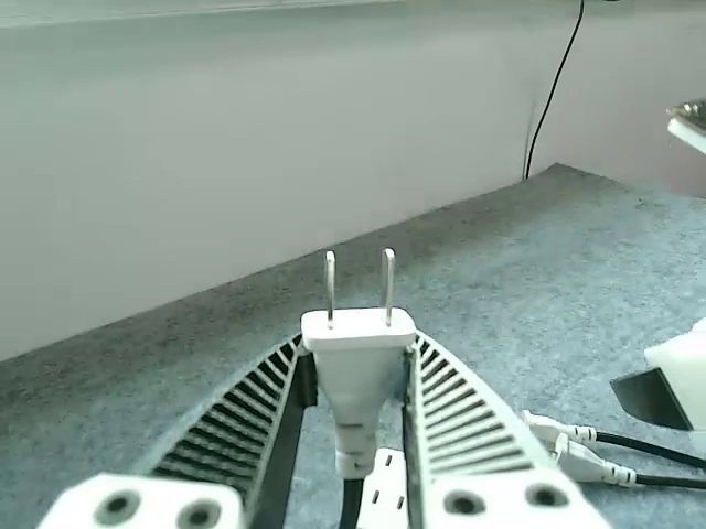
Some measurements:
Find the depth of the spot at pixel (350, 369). Maybe 4.6 inches.
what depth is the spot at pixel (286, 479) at 3.9 inches from the camera.
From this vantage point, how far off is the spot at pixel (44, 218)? It's 16.0 inches away.
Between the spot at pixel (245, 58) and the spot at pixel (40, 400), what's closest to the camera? It's the spot at pixel (40, 400).
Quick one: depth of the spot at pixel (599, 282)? It's 17.7 inches away.
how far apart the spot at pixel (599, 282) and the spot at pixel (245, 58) Estimated: 14.9 inches.
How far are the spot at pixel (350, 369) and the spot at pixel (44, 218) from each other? 15.2 inches or so.
